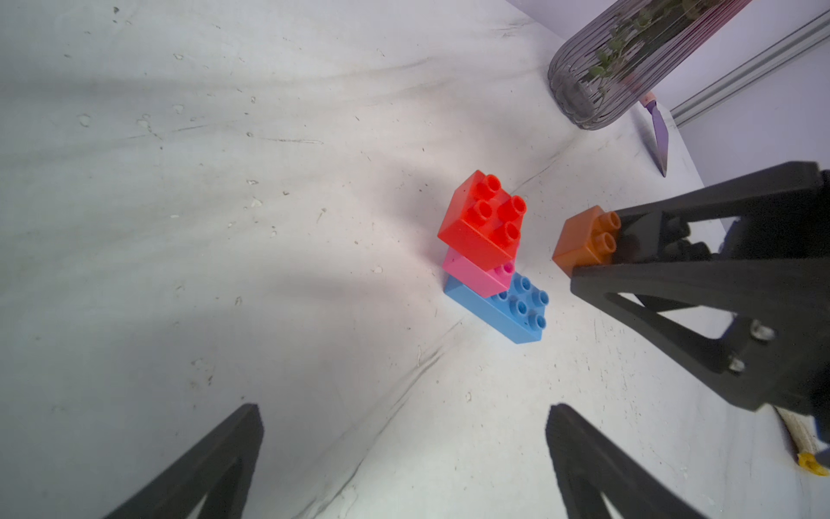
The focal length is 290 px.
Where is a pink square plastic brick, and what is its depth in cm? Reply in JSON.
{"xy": [488, 283], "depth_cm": 15.4}
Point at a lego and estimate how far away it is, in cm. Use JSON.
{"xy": [480, 229], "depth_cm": 12.9}
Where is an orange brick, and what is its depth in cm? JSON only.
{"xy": [586, 245], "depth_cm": 13.8}
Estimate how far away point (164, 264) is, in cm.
11.8
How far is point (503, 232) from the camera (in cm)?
12.9
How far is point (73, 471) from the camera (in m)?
0.09
